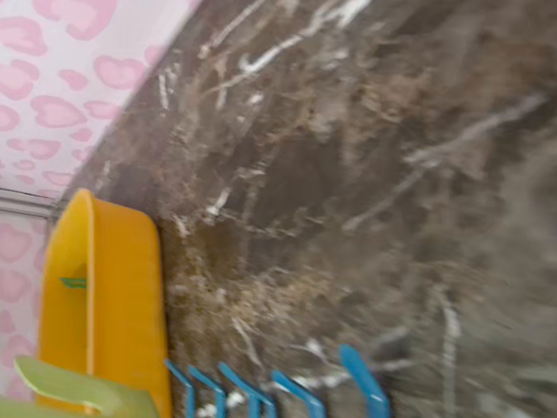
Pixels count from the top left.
<question>Work out which of the spot at pixel x=516, y=355 and the spot at pixel x=50, y=66 is closer to the camera.
A. the spot at pixel x=50, y=66
B. the spot at pixel x=516, y=355</question>
<answer>B</answer>
<question>What's the range from the camera to the spot at pixel x=184, y=8?
A. 0.626 m
B. 0.421 m</question>
<answer>B</answer>
<question>Tell me the distance from the viewpoint to the spot at pixel x=422, y=262.
A. 0.103 m
B. 0.186 m</question>
<answer>B</answer>
<question>What is the depth value of the spot at pixel x=147, y=35?
A. 0.217 m
B. 0.442 m</question>
<answer>B</answer>
